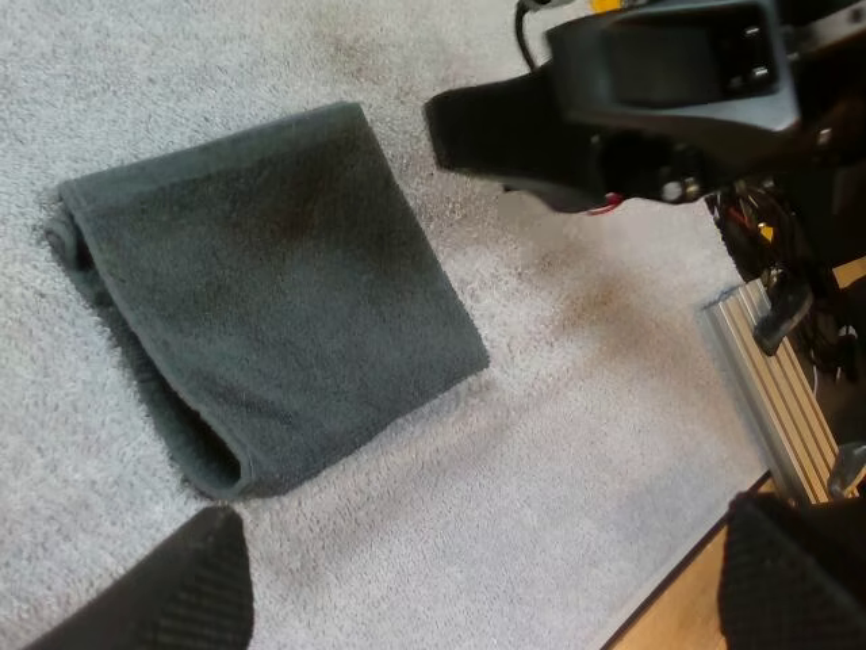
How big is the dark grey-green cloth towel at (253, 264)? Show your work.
Physical size ≈ 14.3 cm
Edge pixels: (193, 149), (351, 452)
Size in pixels = sqrt((351 - 193)^2 + (452 - 149)^2) = 342 px
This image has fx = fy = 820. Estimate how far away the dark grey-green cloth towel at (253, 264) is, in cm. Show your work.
Distance from the camera = focal length * physical size / size in pixels = 820 * 14.3 / 342 = 34.3 cm
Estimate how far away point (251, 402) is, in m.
0.327
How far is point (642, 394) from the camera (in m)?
0.506
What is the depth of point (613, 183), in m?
0.281
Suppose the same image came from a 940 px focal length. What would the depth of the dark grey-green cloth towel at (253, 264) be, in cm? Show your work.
Distance from the camera = focal length * physical size / size in pixels = 940 * 14.3 / 342 = 39.3 cm
